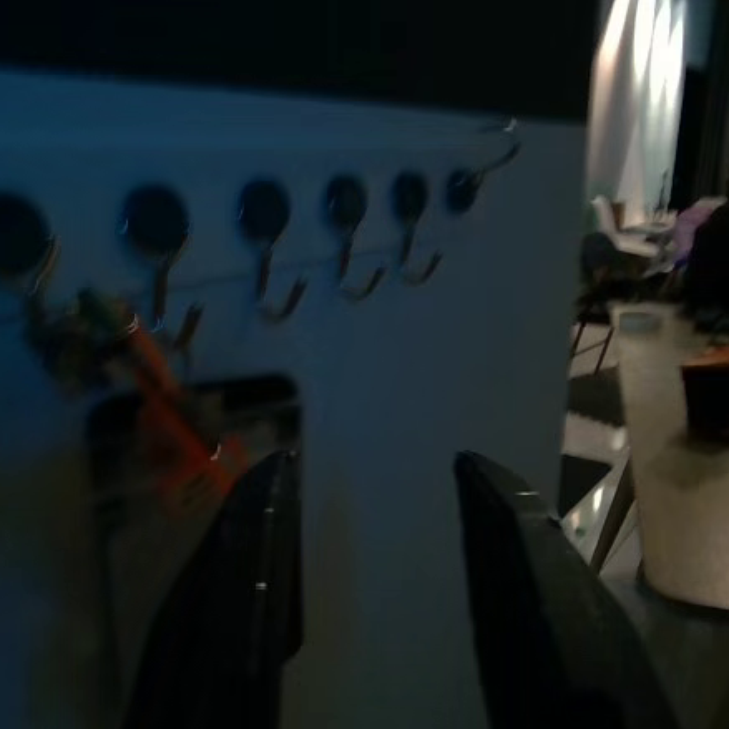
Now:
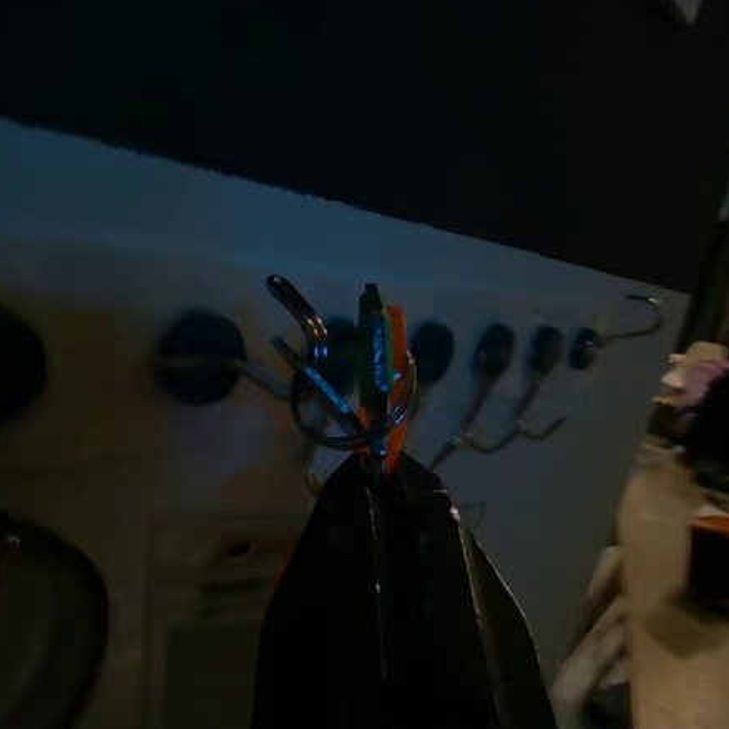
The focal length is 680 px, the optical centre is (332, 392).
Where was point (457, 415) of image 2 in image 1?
[324, 267]
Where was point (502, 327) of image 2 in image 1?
[349, 177]
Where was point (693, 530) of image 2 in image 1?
[683, 371]
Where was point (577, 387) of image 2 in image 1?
[465, 229]
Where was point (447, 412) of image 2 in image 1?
[311, 265]
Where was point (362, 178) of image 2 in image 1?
[125, 47]
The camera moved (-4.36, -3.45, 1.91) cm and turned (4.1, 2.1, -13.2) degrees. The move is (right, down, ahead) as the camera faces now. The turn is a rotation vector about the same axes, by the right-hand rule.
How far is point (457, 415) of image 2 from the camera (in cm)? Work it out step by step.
Match in image 1: (324, 267)
Lens distortion: small
With the camera's turn undone = (324, 267) rotated by (-4.1, -2.1, 13.2) degrees = (322, 315)
Disparity in x = 322 - 457 = -135 px
Pixels from centre = 322 - 332 = -10 px
Depth = (focal length * move right - pixels from centre * move ahead) / disparity = (680 * (-4.36) - (-10) * 1.91) / (-135) = (-2964.8 - (-19.1)) / (-135) = -2945.7 / (-135) = 21.8 cm
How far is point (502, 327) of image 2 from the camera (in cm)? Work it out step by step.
Match in image 1: (349, 177)
Lens distortion: small
With the camera's turn undone = (349, 177) rotated by (-4.1, -2.1, 13.2) degrees = (366, 236)
Disparity in x = 366 - 502 = -136 px
Pixels from centre = 366 - 332 = 34 px
Depth = (focal length * move right - pixels from centre * move ahead) / disparity = (680 * (-4.36) - 34 * 1.91) / (-136) = (-2964.8 - 64.94) / (-136) = -3029.74 / (-136) = 22.3 cm
